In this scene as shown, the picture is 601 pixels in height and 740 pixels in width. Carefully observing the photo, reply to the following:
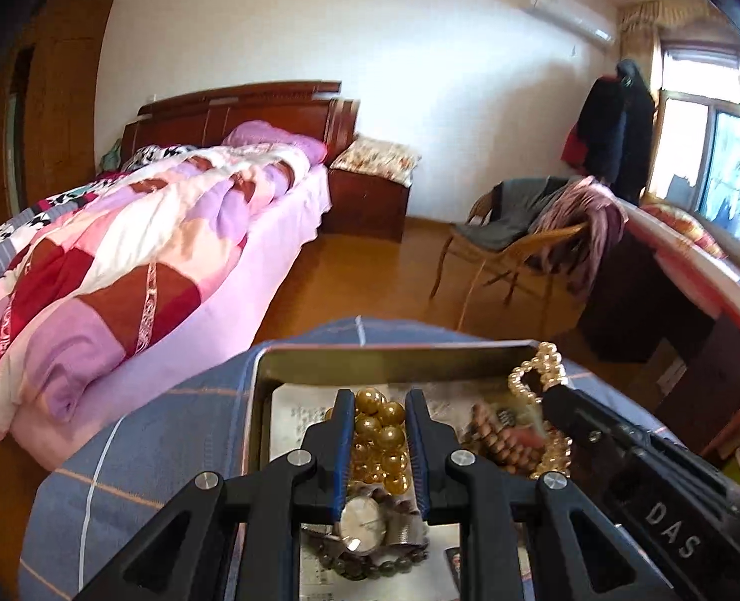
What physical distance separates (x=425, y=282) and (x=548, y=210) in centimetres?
83.7

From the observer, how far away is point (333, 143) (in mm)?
1852

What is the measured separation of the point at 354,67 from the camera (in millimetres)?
1742

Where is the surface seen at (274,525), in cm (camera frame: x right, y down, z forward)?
(-2.1, 4.7, 5.0)

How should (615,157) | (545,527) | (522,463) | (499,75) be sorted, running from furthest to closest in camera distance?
1. (499,75)
2. (615,157)
3. (522,463)
4. (545,527)

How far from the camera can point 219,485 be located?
0.201 ft

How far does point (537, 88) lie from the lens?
1694 millimetres

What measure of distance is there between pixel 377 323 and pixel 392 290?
1287mm

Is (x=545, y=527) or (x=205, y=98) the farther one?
(x=205, y=98)

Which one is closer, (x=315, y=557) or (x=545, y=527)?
(x=545, y=527)

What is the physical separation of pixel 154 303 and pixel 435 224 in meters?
2.220

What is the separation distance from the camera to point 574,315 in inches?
60.59

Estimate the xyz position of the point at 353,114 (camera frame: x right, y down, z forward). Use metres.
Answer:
(-0.121, -1.268, 1.808)

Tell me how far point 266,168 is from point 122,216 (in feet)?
2.310

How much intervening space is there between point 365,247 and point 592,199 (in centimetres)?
139.7

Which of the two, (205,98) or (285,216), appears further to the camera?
(205,98)

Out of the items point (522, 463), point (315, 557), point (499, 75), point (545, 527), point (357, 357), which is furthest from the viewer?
point (499, 75)

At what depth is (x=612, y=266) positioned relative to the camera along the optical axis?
3.780ft

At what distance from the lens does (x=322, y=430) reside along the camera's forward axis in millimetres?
89

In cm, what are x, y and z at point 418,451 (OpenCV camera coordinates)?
(1.4, 4.3, 7.9)

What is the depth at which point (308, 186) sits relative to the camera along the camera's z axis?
4.882 ft

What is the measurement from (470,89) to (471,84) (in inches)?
1.90

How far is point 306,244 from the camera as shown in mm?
1897
